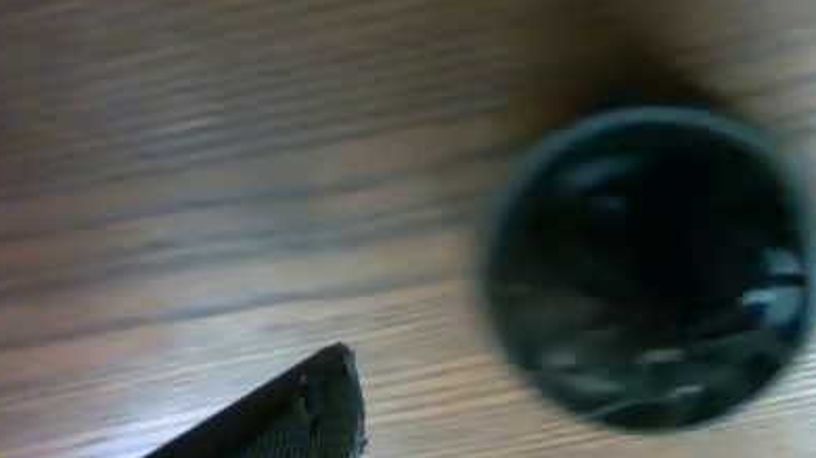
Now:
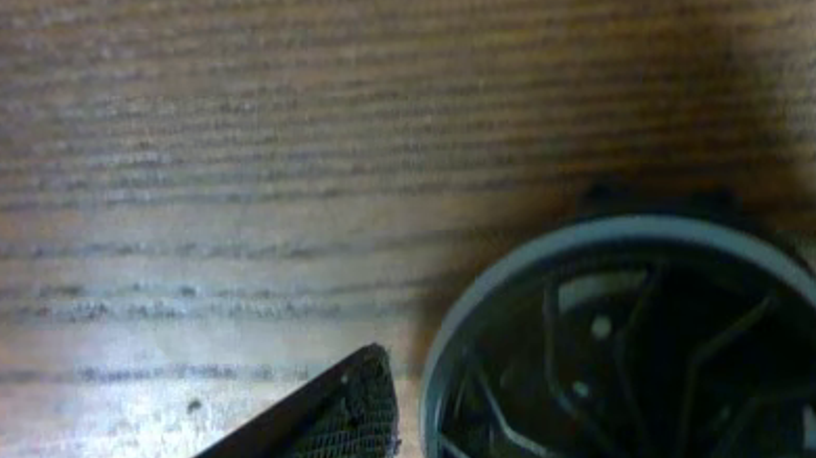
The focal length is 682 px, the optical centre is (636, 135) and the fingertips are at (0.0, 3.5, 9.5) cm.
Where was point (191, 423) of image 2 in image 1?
[276, 343]
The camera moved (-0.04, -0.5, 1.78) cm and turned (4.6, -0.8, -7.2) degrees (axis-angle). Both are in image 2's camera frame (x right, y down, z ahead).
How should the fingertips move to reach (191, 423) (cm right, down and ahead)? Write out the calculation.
Same point in image 1: (276, 343)
Lens distortion: small
Without the rotation = (276, 343) rotated by (-4.6, 0.8, 7.2) degrees = (252, 355)
Parallax in y = 355 - 423 = -68 px
Pixels from centre = 355 - 135 = 220 px
Depth = (focal length × move down - pixels from centre × move ahead) / parallax = (682 × (-0.5) - 220 × 1.78) / (-68) = (-341 - 391.6) / (-68) = -732.6 / (-68) = 10.8 cm
Right of the camera = (x - centre x) × depth / focal length = (191 - 636) × 10.8 / 682 = -7.0 cm
Down from the camera = (y - centre y) × depth / focal length = (423 - 135) × 10.8 / 682 = 4.6 cm
From the fingertips = (right, down, depth) - fingertips = (-7.0, 4.6, 10.8) - (0.0, 3.5, 9.5) = (-7.0, 1.1, 1.3) cm
Would closing now pinch that exact spot? no
